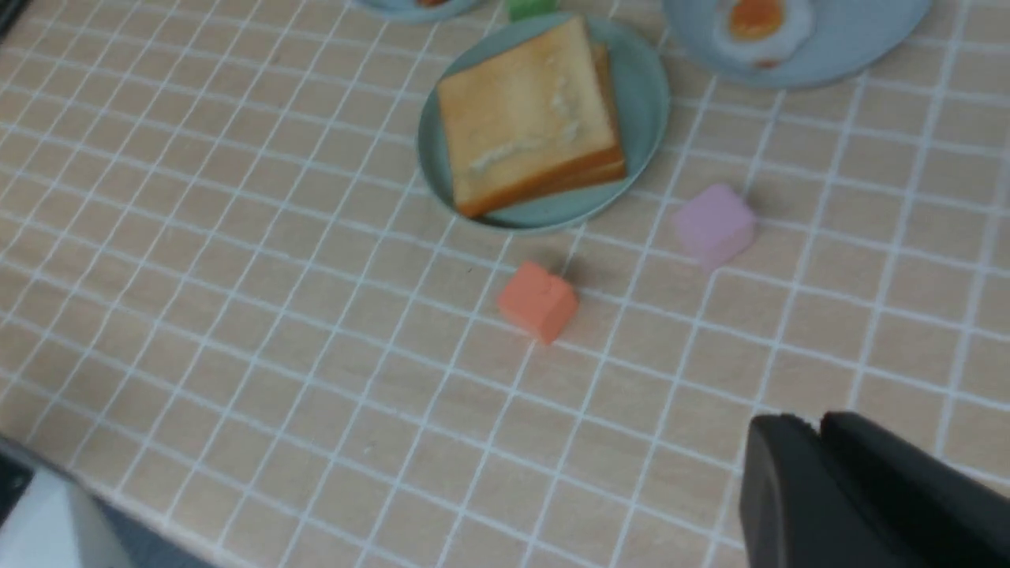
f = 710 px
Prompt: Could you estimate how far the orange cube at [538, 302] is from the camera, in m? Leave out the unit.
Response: 0.450

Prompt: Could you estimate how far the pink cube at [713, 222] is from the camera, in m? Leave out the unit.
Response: 0.441

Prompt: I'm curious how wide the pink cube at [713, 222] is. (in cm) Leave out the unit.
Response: 4.4

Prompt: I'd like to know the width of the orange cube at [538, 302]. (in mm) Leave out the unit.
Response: 46

